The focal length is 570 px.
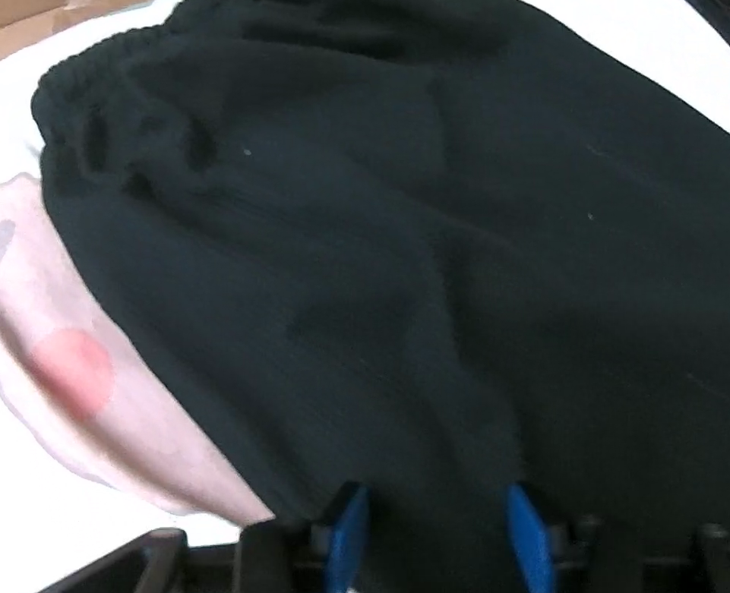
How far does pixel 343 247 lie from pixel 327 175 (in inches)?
1.29

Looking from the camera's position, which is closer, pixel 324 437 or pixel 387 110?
pixel 324 437

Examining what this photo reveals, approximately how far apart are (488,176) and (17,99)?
25.3 cm

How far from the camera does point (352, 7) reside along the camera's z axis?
0.767ft

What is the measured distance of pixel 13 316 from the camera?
0.650 ft

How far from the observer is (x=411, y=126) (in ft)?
0.719

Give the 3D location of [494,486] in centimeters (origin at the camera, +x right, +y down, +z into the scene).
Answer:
(3.8, 5.7, 16.1)

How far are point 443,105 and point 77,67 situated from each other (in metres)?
0.166

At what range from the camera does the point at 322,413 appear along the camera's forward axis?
0.166m

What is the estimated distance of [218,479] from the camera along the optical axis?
17.0 centimetres

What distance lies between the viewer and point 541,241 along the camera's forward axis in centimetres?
20.5

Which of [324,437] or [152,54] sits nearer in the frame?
[324,437]

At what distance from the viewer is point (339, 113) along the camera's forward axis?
0.220 meters

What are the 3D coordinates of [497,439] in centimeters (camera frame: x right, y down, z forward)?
(4.1, 4.4, 16.7)

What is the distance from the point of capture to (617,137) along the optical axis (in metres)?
0.236

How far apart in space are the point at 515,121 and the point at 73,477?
0.223 meters

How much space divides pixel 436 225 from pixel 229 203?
7.5 centimetres

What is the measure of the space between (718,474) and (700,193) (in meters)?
0.132

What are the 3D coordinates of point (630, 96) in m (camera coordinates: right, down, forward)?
(0.128, -0.104, 0.248)

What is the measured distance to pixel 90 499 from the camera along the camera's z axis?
0.170 m

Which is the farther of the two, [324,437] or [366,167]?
[366,167]
